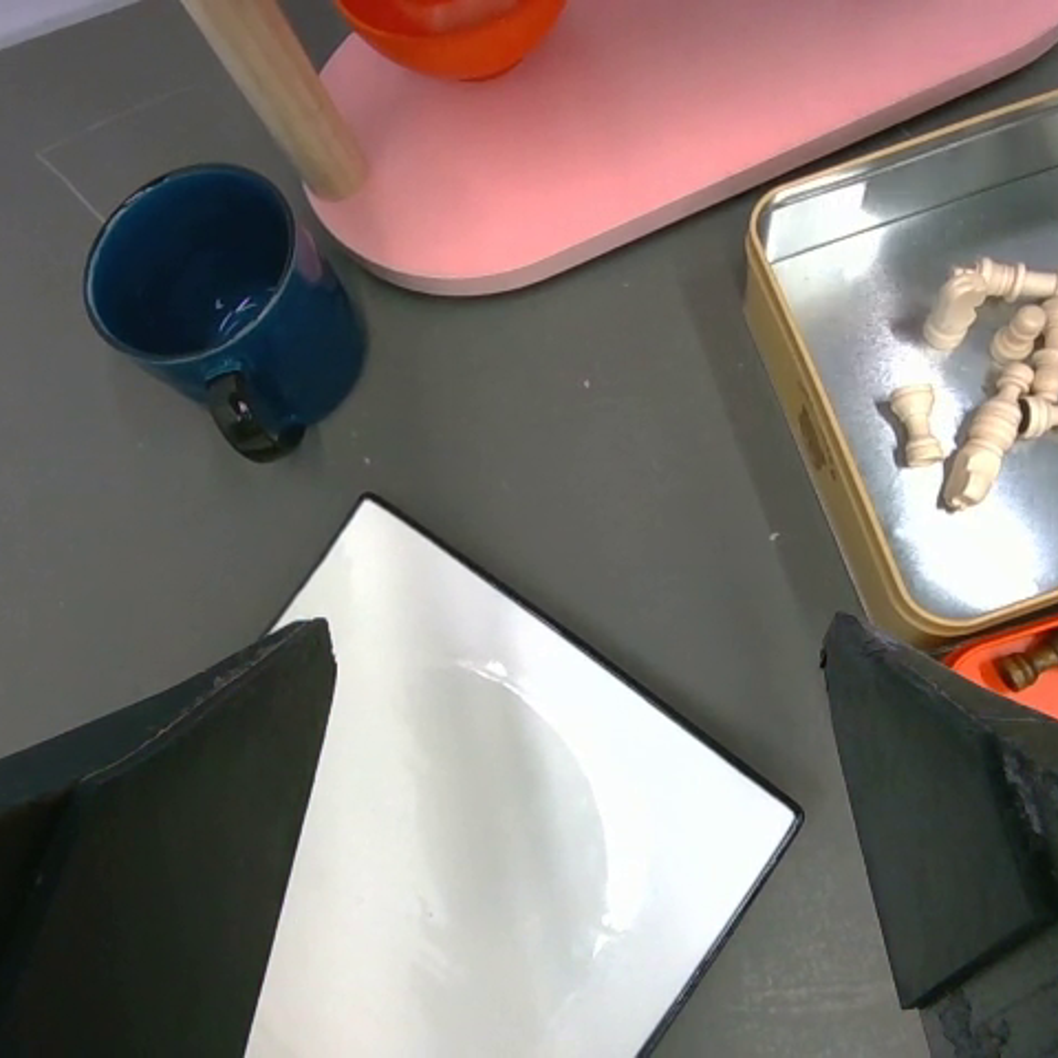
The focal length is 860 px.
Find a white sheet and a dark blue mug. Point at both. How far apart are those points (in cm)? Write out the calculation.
White sheet: pixel (494, 862), depth: about 31.9 cm
Dark blue mug: pixel (217, 289), depth: about 38.9 cm
Difference across the image: about 26.7 cm
Depth difference = 38.9 - 31.9 = 7.0 cm
Distance = sqrt(difference across the image^2 + depth difference^2) = sqrt(26.7^2 + 7.0^2) = 27.6 cm
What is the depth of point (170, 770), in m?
0.092
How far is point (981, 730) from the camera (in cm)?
9.2
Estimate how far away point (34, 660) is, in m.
0.388
